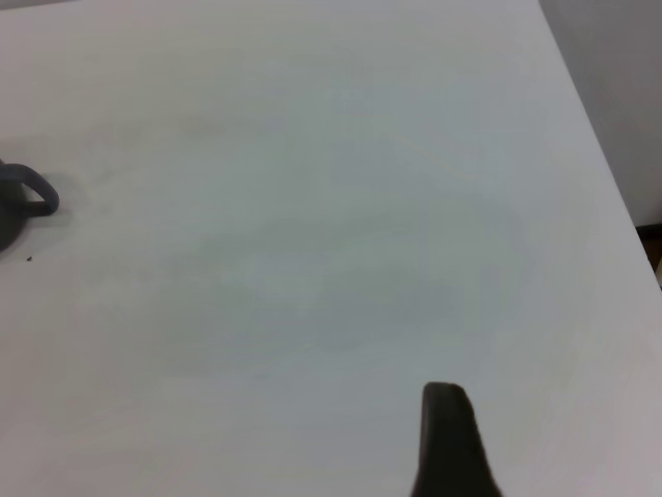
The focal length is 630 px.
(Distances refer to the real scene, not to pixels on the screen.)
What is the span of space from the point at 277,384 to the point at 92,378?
14.2 centimetres

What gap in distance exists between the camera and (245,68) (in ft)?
2.123

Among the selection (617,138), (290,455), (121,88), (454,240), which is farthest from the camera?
(617,138)

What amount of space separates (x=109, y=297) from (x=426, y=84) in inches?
14.39

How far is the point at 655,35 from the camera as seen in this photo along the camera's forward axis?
0.804 m

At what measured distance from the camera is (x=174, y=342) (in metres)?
0.501

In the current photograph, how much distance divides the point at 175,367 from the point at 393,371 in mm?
170

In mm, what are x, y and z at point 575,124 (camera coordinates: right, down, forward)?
(239, -124, 607)

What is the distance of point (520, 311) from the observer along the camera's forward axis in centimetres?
51.2

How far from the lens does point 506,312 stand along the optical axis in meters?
0.512

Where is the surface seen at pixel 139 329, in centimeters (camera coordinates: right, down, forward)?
(-14.9, 6.1, 50.7)

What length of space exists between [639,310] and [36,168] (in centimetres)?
54.0

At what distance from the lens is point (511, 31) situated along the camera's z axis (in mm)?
670

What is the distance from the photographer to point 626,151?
103.1 cm

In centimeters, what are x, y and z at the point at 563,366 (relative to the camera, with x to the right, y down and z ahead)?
(18.4, 8.7, 48.9)

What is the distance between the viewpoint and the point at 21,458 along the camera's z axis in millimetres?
458

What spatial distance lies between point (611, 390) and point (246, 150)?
372mm

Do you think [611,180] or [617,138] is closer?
[611,180]

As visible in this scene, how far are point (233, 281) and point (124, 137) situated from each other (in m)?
0.192

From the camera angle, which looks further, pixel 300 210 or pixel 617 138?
pixel 617 138

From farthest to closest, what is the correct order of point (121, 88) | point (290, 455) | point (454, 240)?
point (121, 88) → point (454, 240) → point (290, 455)

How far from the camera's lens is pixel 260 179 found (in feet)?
1.898
